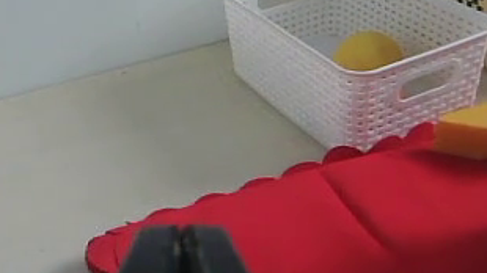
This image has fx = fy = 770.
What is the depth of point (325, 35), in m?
0.791
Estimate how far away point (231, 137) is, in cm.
65.2
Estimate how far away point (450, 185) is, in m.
0.567
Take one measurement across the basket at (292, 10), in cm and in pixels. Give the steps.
Physical size ≈ 22.3 cm
Edge pixels: (224, 0), (464, 105)
Apparent size = sqrt((464 - 224)^2 + (105 - 0)^2) = 262 px
